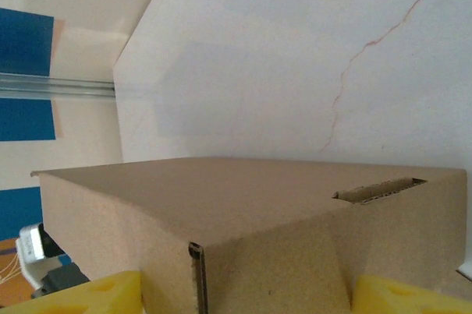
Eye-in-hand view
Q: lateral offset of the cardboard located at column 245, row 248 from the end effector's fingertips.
Something like 2 mm to the left.
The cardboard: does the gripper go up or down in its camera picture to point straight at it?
Up, in its own frame.
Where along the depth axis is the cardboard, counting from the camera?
Depth: 70 mm.
